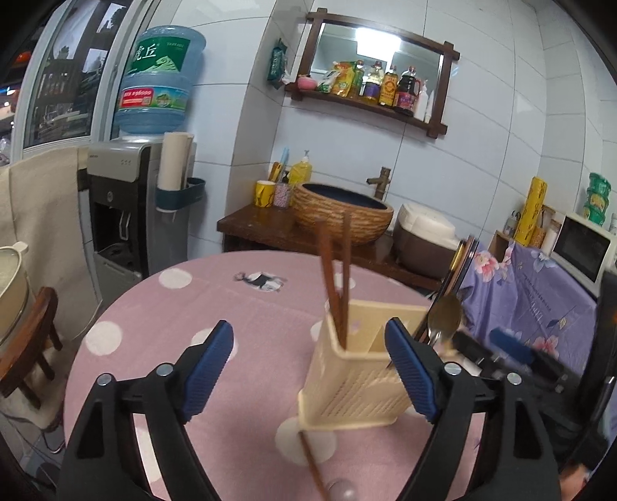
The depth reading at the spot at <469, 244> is 23.2 centimeters.
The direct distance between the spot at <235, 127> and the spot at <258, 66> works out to 25.0 centimeters.
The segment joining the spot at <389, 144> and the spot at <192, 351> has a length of 114.0 centimeters.
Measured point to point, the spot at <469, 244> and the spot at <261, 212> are 81.6 centimeters apart.
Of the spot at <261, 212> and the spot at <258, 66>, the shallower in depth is the spot at <258, 66>.
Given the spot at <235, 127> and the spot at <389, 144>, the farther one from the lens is the spot at <389, 144>.
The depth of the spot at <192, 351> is 8.1 centimeters.
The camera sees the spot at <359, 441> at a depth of 22.0 centimeters.
